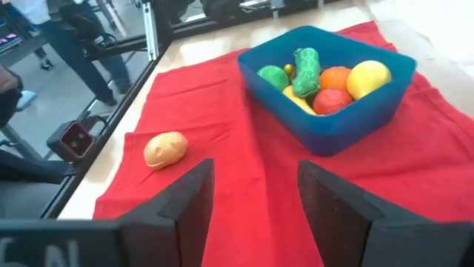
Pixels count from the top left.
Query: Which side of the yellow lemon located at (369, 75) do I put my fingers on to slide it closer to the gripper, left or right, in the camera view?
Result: Right.
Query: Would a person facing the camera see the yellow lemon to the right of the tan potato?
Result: No.
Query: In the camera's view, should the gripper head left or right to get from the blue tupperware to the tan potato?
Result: Left.
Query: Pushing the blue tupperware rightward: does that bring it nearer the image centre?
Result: No.
